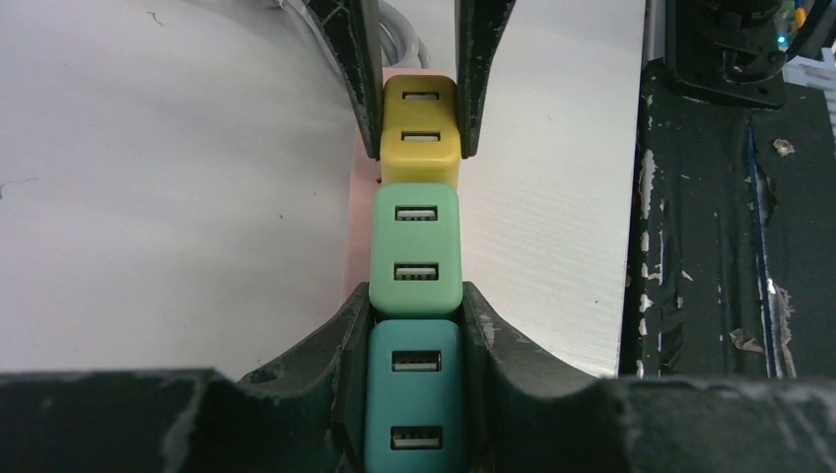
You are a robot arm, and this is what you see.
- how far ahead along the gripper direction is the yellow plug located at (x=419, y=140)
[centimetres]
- 2.8 cm
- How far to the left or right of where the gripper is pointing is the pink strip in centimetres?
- 2.6 cm left
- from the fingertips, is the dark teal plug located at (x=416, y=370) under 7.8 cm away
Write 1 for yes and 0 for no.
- 1
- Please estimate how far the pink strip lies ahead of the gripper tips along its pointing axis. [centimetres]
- 5.4 cm
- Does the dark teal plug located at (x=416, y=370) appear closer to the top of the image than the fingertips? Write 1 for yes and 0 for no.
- 0
